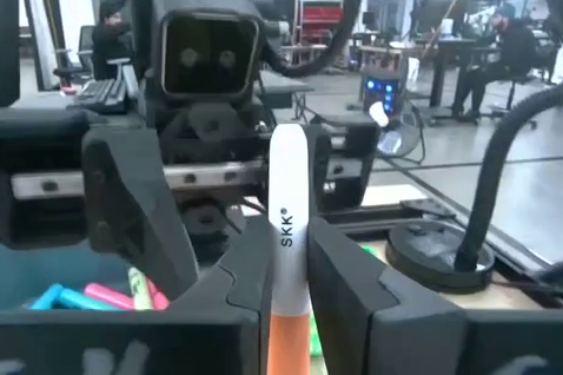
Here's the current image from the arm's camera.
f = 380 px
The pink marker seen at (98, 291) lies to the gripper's left.
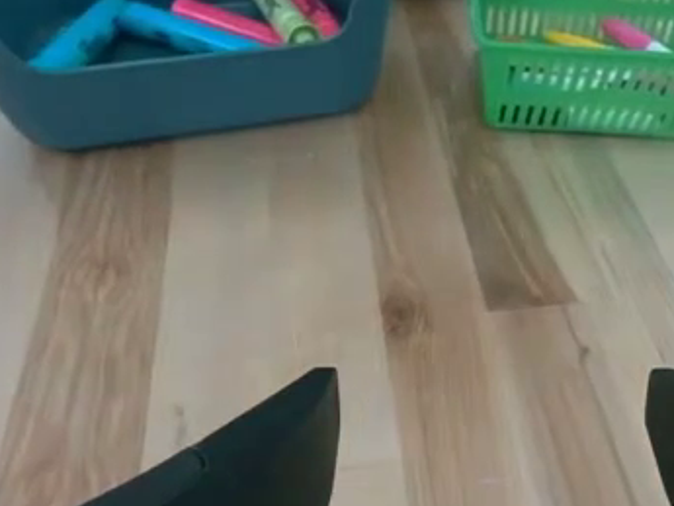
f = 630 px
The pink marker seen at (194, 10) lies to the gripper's left.
